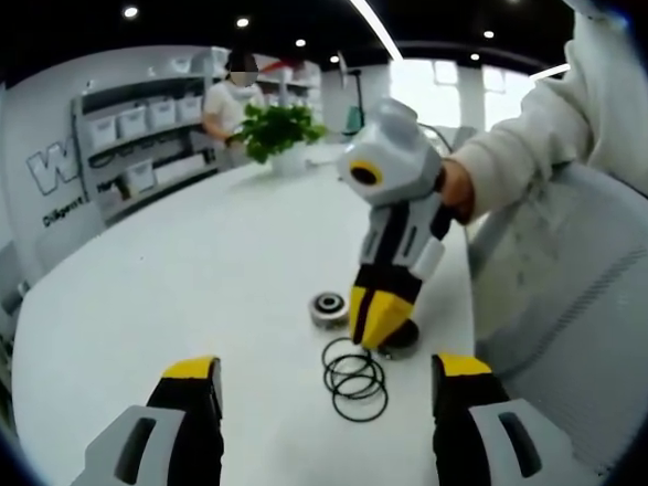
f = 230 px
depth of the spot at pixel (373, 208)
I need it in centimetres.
Its depth is about 23.5 cm.
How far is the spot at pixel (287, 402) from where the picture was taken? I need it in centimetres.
About 15.4 cm from the camera.
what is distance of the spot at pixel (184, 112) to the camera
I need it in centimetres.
The depth is 173.1 cm.
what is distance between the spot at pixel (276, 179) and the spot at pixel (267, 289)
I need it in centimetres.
Just about 64.9 cm.
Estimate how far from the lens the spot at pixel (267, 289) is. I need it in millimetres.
Maybe 286 mm.
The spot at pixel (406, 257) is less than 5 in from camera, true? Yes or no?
no
